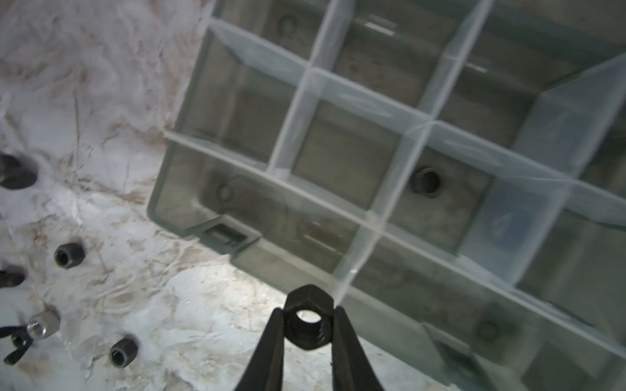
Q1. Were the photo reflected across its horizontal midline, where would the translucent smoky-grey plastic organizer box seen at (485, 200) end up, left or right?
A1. right

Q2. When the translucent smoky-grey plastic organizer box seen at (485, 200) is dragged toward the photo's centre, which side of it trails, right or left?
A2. right

